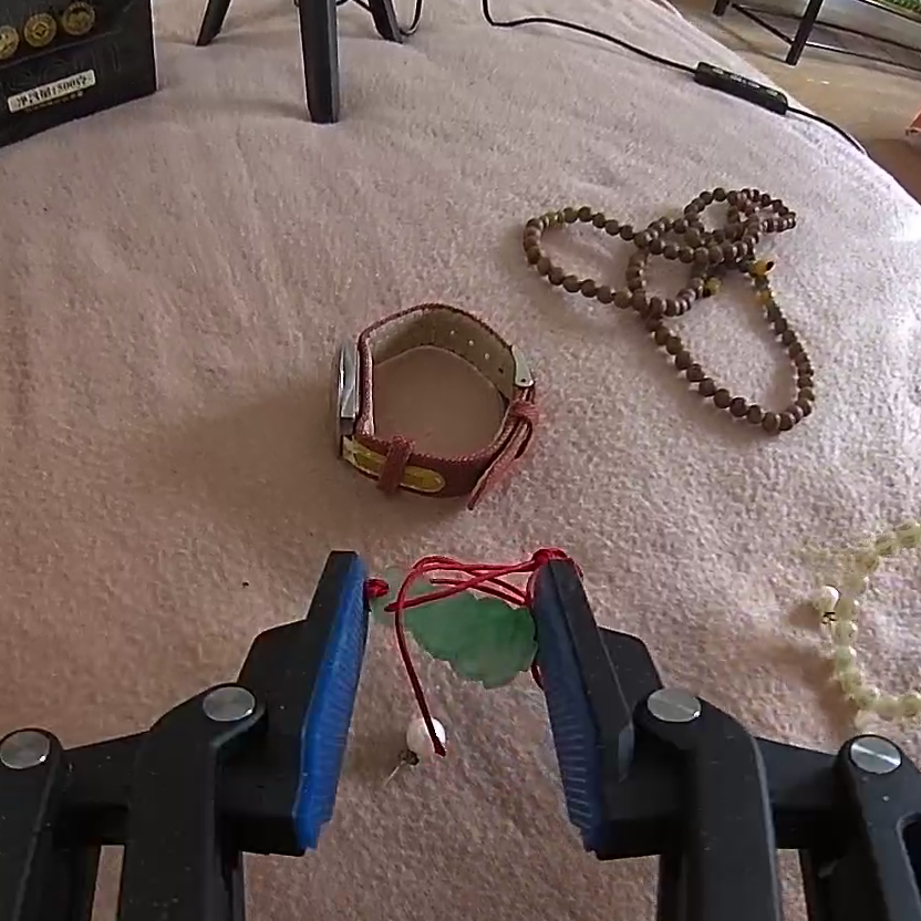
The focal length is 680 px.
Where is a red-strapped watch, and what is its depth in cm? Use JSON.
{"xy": [395, 461], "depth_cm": 17.1}
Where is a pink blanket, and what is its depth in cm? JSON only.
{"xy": [137, 490], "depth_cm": 17.0}
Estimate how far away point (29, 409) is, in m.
0.180
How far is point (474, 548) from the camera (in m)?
0.175
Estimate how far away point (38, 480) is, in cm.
16.6
